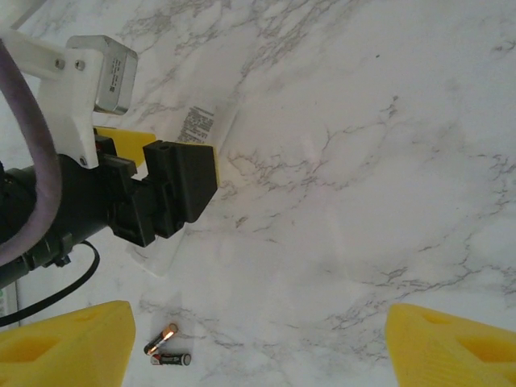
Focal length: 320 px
Input: Estimate the gripper-frame move that brings the fingertips to the plastic bag seen at x=195, y=125.
[A] right: 5.9 centimeters, up: 1.0 centimeters, forward: 21.7 centimeters
[B] left: 5.9 centimeters, up: 1.0 centimeters, forward: 21.7 centimeters
Output: [B] left: 5.9 centimeters, up: 1.0 centimeters, forward: 21.7 centimeters
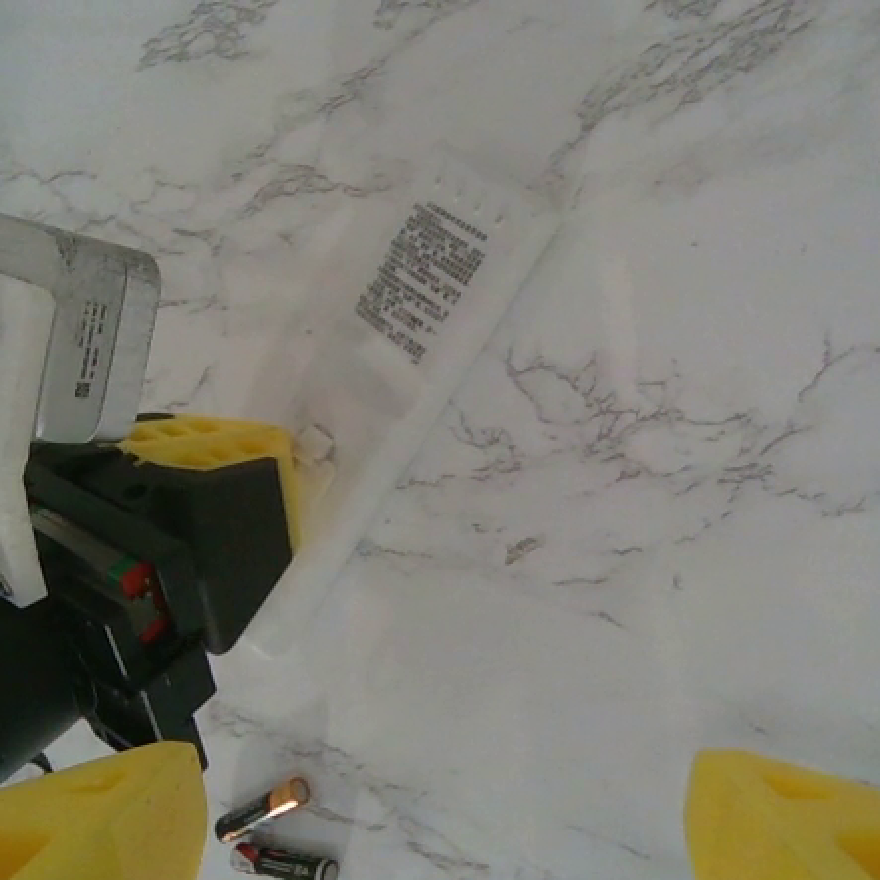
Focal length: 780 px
Input: Estimate the gripper-frame move that brings the fingertips to the remote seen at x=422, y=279.
[A] left: 0.8 centimeters, down: 2.8 centimeters, forward: 17.9 centimeters
[B] left: 0.8 centimeters, up: 2.8 centimeters, forward: 17.9 centimeters
Output: [B] left: 0.8 centimeters, up: 2.8 centimeters, forward: 17.9 centimeters
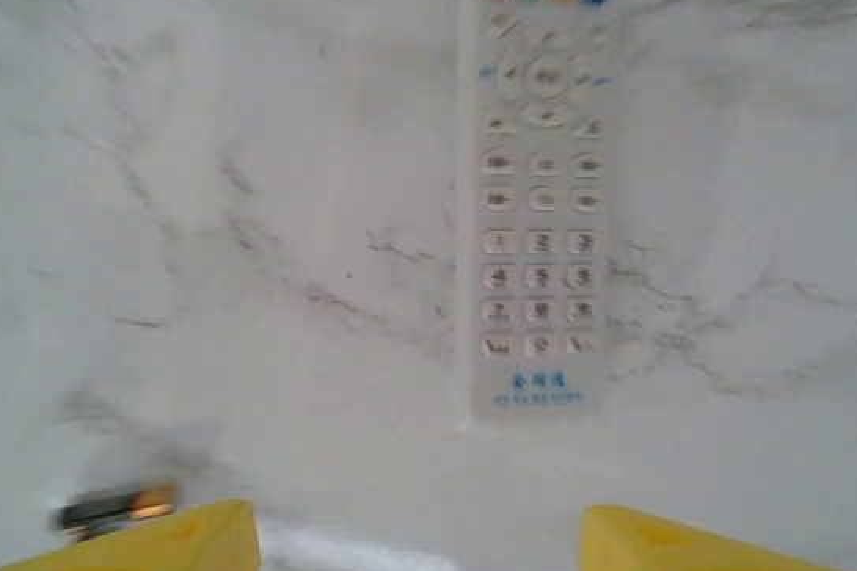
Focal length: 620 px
Input: Estimate the gripper-frame move that brings the fingertips to the keypad remote.
[A] left: 3.7 centimeters, down: 2.5 centimeters, forward: 11.7 centimeters
[B] right: 3.7 centimeters, down: 2.5 centimeters, forward: 11.7 centimeters
[C] left: 3.7 centimeters, up: 2.5 centimeters, forward: 11.7 centimeters
[D] right: 3.7 centimeters, up: 2.5 centimeters, forward: 11.7 centimeters
Output: [D] right: 3.7 centimeters, up: 2.5 centimeters, forward: 11.7 centimeters
